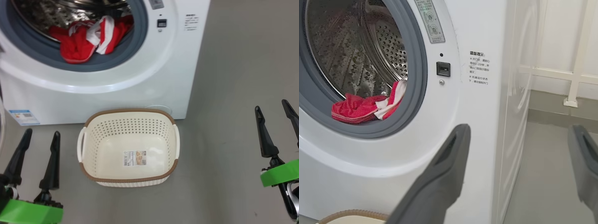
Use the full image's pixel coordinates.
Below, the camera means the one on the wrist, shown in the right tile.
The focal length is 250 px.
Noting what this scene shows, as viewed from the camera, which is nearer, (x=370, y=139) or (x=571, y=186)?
(x=370, y=139)

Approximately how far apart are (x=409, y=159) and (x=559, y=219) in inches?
19.04

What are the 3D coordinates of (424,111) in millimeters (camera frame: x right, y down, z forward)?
(-41, -1, 455)

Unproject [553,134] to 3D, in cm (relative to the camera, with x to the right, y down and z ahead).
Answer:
(49.4, 11.2, 109.9)

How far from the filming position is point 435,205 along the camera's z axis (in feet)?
0.26

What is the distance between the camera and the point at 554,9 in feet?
3.84

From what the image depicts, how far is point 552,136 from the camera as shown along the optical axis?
1.09 meters

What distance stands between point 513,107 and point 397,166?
26.1cm

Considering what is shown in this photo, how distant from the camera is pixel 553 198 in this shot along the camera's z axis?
747 mm

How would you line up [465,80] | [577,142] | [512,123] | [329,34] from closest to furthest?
[577,142]
[465,80]
[512,123]
[329,34]

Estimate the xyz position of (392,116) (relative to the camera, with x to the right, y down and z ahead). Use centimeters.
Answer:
(-9.7, 0.8, 48.4)

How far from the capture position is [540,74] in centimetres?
126.0

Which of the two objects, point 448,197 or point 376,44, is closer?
point 448,197

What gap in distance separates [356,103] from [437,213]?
559 mm

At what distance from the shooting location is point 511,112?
46.9cm

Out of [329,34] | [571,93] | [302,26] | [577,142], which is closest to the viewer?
[577,142]

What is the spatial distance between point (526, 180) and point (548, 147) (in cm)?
25.5

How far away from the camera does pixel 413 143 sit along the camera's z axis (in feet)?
1.62

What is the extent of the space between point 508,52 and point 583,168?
0.31 m

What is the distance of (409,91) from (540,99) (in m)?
1.02

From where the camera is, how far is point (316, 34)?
0.74 metres

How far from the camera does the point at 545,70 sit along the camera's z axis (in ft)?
4.08

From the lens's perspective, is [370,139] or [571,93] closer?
[370,139]
